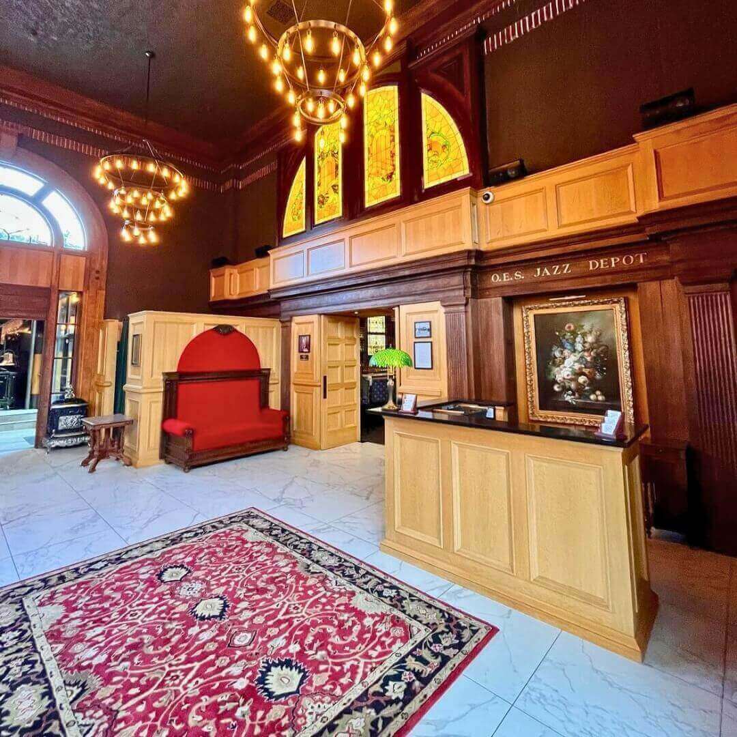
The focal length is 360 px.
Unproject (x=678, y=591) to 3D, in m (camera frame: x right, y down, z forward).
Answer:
(2.04, 1.47, 2.40)

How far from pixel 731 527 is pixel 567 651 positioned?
87.8 inches

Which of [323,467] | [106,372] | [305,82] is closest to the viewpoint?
[305,82]

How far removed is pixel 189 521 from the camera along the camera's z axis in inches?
135

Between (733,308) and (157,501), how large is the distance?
5793 mm

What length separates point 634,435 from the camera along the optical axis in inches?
79.0

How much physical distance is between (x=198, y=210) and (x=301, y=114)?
6.52 meters

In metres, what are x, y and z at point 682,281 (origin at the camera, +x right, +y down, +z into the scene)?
(2.77, -0.77, 3.23)

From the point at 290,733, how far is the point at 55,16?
29.1 ft

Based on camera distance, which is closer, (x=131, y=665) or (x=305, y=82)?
(x=131, y=665)

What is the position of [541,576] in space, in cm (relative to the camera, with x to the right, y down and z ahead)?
(101, 121, 212)

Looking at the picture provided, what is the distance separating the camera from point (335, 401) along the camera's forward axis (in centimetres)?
662

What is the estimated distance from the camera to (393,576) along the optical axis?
8.22 feet

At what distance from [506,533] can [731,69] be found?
446cm

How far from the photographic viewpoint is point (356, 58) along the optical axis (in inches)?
121

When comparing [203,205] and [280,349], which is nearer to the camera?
[280,349]

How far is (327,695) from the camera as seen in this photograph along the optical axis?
161 cm

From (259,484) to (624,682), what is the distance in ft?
12.5

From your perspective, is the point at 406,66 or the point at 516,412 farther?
the point at 406,66

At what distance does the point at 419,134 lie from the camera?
17.1ft

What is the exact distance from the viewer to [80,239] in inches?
285

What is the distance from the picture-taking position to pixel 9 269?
6508 millimetres

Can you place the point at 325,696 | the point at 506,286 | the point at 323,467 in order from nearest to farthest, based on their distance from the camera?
the point at 325,696 → the point at 506,286 → the point at 323,467
